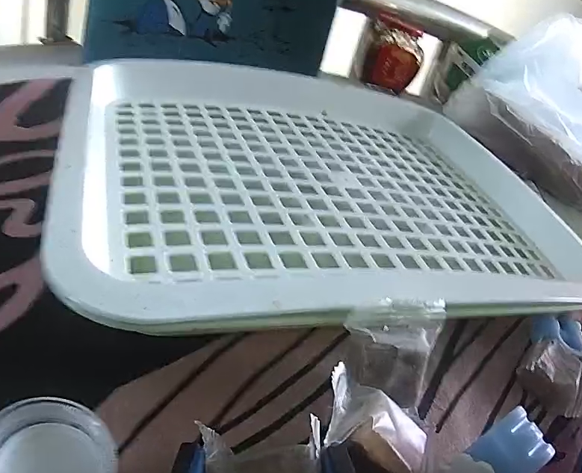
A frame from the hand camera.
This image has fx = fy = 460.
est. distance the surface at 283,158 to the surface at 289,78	10.9 centimetres
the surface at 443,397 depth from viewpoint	17.2 centimetres
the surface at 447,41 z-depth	62.3 centimetres
